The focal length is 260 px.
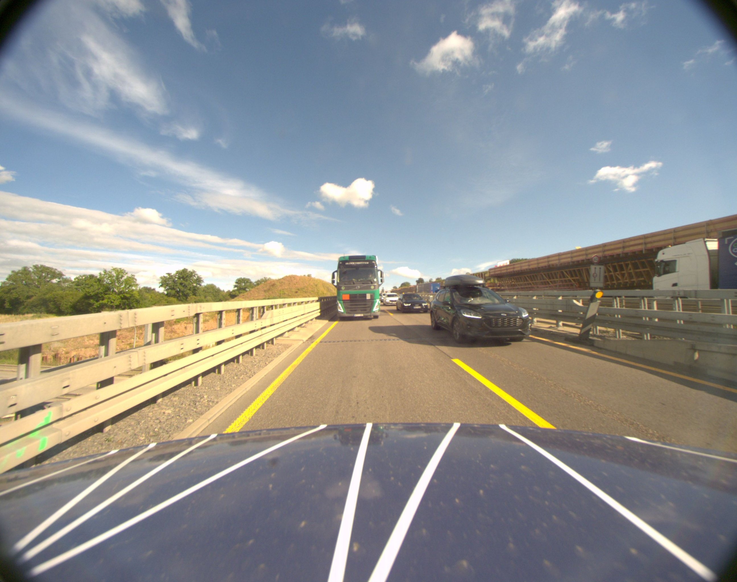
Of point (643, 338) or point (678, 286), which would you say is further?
point (678, 286)

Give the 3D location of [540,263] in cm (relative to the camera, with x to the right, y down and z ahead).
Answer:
(2171, -388, 3295)

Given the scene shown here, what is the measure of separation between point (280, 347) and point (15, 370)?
590 cm

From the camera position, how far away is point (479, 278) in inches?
1998

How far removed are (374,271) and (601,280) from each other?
21.9 m

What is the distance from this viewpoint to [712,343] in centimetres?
493

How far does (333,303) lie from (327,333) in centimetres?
1129

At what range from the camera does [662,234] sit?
19550mm

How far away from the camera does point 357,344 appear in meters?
8.36

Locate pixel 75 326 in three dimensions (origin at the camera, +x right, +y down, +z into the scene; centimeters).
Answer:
(-6664, 734, 5864)

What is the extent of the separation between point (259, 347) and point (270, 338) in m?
0.79

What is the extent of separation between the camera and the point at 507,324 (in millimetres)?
6834

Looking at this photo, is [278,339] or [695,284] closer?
[278,339]

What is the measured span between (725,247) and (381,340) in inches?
677

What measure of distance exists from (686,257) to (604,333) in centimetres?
1108

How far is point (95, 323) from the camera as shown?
181 ft

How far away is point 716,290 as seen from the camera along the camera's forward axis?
1253 cm

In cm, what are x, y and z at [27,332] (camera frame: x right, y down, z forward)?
(-6446, 729, 4873)

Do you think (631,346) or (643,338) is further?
(631,346)

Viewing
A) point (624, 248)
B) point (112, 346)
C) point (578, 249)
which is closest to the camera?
point (112, 346)

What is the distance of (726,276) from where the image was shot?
12168 mm

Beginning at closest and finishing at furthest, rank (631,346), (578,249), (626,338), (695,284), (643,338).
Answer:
(643,338)
(631,346)
(626,338)
(695,284)
(578,249)

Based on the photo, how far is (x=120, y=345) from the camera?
2.74 m
